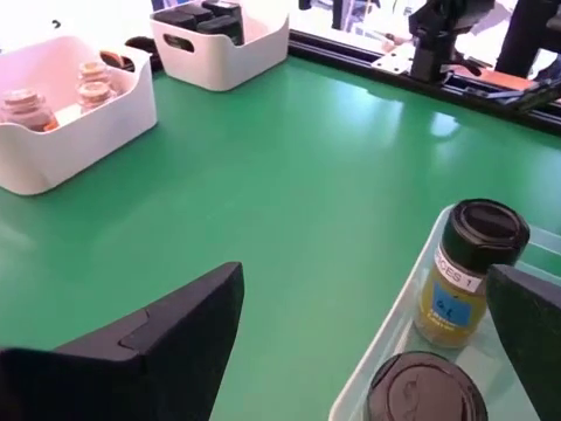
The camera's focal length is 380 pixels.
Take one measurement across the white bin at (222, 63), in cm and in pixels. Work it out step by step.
Real size ≈ 20.0 cm
Edge pixels: (161, 56), (288, 39)
Size in the image = √((288 − 161)² + (56 − 39)²) = 128 px
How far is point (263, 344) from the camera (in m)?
0.271
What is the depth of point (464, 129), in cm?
50.3
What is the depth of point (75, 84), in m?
0.485
